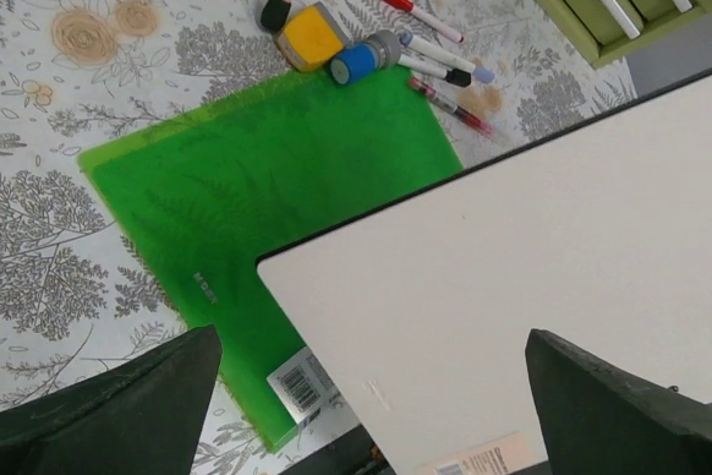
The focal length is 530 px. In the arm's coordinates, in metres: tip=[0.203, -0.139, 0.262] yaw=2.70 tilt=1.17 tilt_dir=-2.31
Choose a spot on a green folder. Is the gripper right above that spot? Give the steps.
Green folder: at (290, 157)
Going straight down, the gripper lands at: (161, 364)
Error right in the image ≈ 0.086 m
Error up in the image ≈ 0.170 m
Image right, in the arm's axes = (cos(yaw), sin(yaw)) = (cos(2.70), sin(2.70)) = (-0.904, 0.427)
Image up, in the arm's axes = (-sin(yaw), cos(yaw)) = (-0.427, -0.904)
Move = error right × image right + error up × image up = 0.086 × (-0.904, 0.427) + 0.170 × (-0.427, -0.904) = (-0.150, -0.117) m
Target = tip + move = (0.203, -0.139) + (-0.150, -0.117) = (0.053, -0.256) m
Distance to move = √((-0.150)² + (-0.117)²) = 0.190 m
Lined up (within 0.02 m)? 0.190 ≥ 0.02, so no
